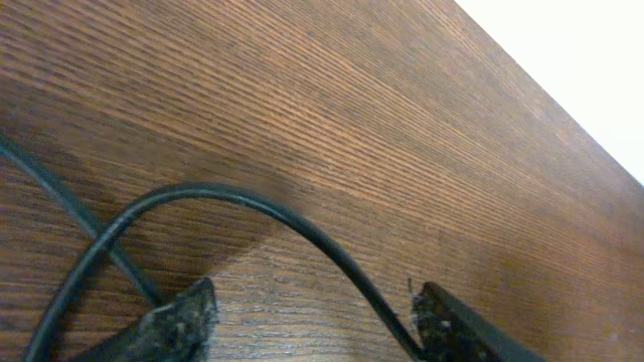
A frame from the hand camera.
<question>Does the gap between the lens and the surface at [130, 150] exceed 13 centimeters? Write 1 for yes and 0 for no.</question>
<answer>0</answer>
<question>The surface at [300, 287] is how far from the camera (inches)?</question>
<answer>4.7 inches</answer>
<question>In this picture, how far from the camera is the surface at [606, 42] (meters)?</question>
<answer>0.221 meters</answer>
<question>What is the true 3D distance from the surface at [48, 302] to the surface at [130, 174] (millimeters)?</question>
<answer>37 millimeters</answer>
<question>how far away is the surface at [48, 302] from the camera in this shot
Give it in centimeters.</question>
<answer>8.0 centimeters</answer>
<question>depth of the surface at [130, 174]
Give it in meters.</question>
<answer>0.093 meters</answer>
